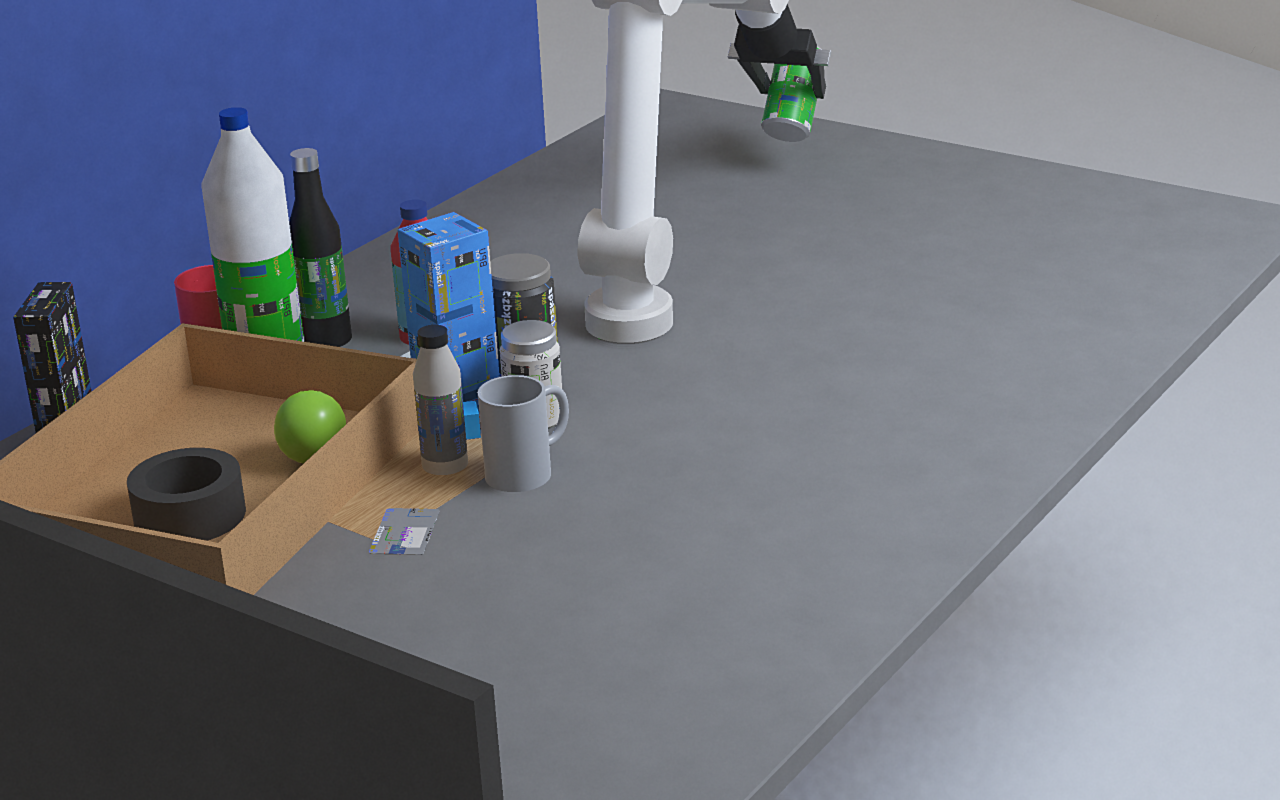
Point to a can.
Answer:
[789,103]

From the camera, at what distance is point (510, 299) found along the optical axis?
230.0 centimetres

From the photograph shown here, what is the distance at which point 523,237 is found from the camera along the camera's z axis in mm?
2763

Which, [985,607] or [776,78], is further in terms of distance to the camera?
[985,607]

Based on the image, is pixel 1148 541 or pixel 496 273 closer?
pixel 496 273

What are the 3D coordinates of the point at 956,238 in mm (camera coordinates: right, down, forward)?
(396, -202, 2703)

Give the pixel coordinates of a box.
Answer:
(452, 293)

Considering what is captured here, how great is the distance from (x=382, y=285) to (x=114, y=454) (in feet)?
1.570

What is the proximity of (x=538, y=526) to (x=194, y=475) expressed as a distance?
35.9 cm

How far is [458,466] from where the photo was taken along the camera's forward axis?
2225 millimetres

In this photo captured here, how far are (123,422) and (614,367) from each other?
539mm

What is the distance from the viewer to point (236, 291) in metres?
2.359

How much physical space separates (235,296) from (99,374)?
17.88 inches

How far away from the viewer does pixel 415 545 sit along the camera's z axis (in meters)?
2.100

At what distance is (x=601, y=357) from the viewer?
244.8 centimetres

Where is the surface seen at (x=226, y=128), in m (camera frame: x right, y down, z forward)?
(-0.440, -0.289, 2.301)

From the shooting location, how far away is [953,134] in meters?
5.138

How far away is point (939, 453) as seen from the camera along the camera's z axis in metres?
2.220

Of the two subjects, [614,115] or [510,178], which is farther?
[510,178]
